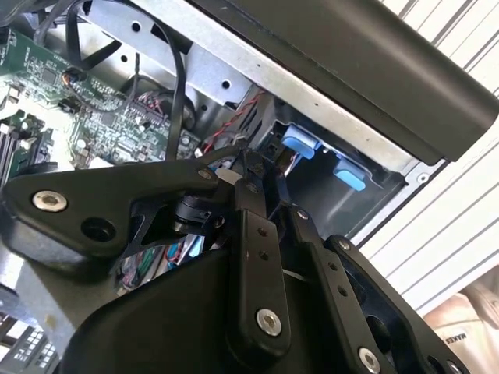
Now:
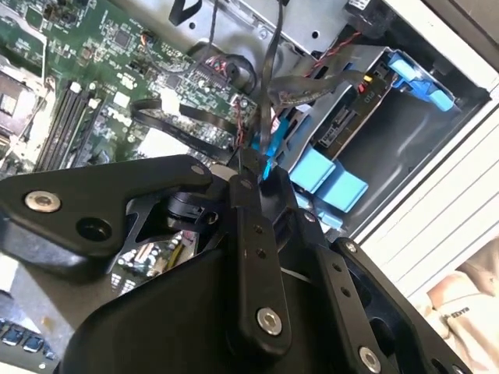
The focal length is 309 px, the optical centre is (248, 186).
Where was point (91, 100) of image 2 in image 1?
[22, 141]
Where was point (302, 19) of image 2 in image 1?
[208, 68]
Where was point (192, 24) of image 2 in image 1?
[123, 57]
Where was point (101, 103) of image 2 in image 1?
[38, 141]
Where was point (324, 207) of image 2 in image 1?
hidden
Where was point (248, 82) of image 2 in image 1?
[188, 117]
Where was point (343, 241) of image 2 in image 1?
on the gripper
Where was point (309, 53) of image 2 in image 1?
[222, 104]
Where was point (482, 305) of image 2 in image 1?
[480, 333]
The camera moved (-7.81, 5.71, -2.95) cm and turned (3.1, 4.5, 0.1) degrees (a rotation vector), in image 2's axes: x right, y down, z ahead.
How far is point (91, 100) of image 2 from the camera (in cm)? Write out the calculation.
Same point in image 1: (22, 141)
Lens distortion: small
Corrected for the turn = (22, 141) rotated by (-3.1, -4.5, -0.1) degrees = (-16, 156)
Shift in x = -16 − 91 = -107 px
Pixels from centre = -16 − 248 = -264 px
Depth = (focal length × move right − pixels from centre × move ahead) ÷ shift = (309 × (-7.81) − (-264) × (-2.95)) ÷ (-107) = (-2413.29 − 778.8) ÷ (-107) = -3192.09 ÷ (-107) = 29.8 cm
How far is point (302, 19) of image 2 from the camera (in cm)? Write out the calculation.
Same point in image 1: (208, 68)
Lens distortion: small
Corrected for the turn = (208, 68) rotated by (-3.1, -4.5, -0.1) degrees = (184, 85)
Shift in x = 184 − 302 = -118 px
Pixels from centre = 184 − 248 = -64 px
Depth = (focal length × move right − pixels from centre × move ahead) ÷ shift = (309 × (-7.81) − (-64) × (-2.95)) ÷ (-118) = (-2413.29 − 188.8) ÷ (-118) = -2602.09 ÷ (-118) = 22.1 cm
